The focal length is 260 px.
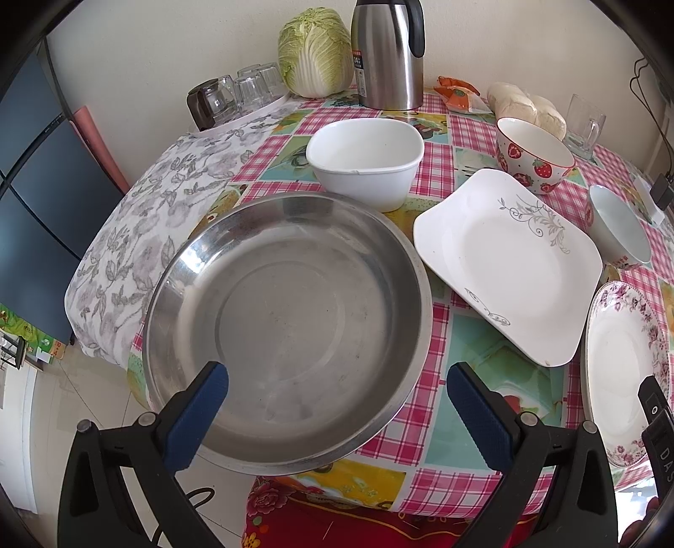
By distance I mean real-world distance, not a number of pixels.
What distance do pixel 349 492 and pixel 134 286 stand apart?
0.326 meters

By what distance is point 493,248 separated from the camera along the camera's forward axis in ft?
0.664

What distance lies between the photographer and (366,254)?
8.46 inches

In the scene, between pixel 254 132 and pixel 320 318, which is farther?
pixel 254 132

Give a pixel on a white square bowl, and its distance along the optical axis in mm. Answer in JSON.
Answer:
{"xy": [365, 160], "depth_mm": 279}

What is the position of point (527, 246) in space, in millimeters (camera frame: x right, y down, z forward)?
(185, -42, 198)

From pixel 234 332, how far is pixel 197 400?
133 mm

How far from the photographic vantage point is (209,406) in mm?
84

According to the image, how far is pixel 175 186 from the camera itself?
1.156 feet

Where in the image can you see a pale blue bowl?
(617,228)

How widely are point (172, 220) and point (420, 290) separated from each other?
33.3 centimetres

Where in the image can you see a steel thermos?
[387, 50]

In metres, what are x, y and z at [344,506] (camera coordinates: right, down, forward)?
(0.008, 0.197, 0.174)

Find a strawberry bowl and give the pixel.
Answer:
(533,154)

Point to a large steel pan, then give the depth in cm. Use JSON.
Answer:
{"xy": [286, 320], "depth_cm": 20.3}

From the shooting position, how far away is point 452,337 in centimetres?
17.6

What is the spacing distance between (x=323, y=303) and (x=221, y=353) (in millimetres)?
96

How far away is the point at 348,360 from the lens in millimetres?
179

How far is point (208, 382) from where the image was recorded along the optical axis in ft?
0.283

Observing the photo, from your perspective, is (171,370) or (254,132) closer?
(171,370)

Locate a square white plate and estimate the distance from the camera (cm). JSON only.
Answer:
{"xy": [505, 261], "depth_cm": 19.4}

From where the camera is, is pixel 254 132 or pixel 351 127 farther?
pixel 254 132

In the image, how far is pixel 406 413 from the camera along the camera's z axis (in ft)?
0.505
